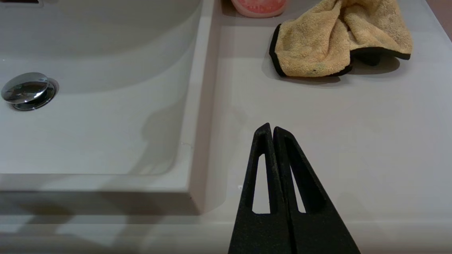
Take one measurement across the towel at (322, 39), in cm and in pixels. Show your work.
Physical span ≈ 18.2 cm
Edges: (269, 52), (403, 20)
Span in pixels = sqrt((403 - 269)^2 + (52 - 20)^2) = 138 px
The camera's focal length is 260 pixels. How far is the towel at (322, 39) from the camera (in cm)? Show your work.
Distance = focal length * physical span / span in pixels = 260 * 18.2 / 138 = 34.3 cm
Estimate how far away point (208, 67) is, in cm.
30.6
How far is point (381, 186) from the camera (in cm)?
28.1
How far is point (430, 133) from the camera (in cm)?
31.7
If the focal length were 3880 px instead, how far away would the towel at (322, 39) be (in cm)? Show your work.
Distance = focal length * physical span / span in pixels = 3880 * 18.2 / 138 = 511.7 cm
